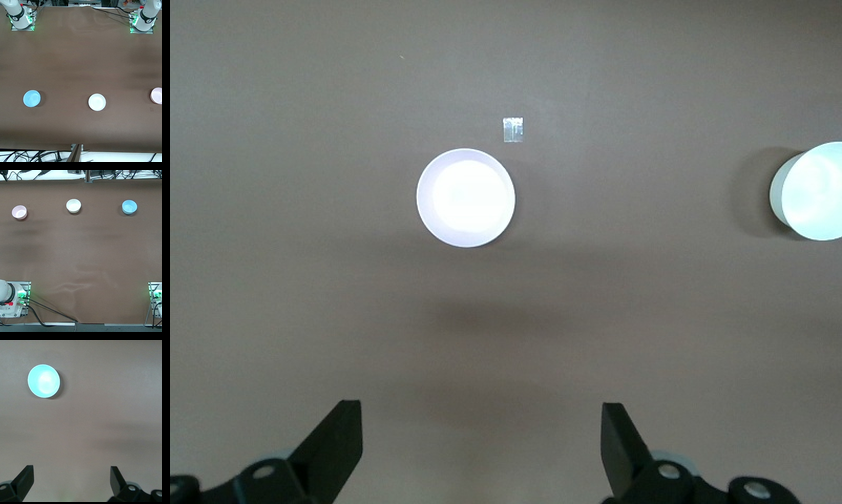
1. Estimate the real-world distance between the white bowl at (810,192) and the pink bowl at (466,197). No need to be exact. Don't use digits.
Forty-four centimetres.
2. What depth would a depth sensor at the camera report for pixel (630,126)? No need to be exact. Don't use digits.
Fifty-two centimetres.
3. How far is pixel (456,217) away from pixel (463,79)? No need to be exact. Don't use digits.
Seventeen centimetres.
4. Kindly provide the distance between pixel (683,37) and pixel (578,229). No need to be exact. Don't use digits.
Twenty-seven centimetres.
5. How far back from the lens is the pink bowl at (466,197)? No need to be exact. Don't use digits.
Fifty-four centimetres.
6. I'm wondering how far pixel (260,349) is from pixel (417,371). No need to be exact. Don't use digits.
Twenty-three centimetres.
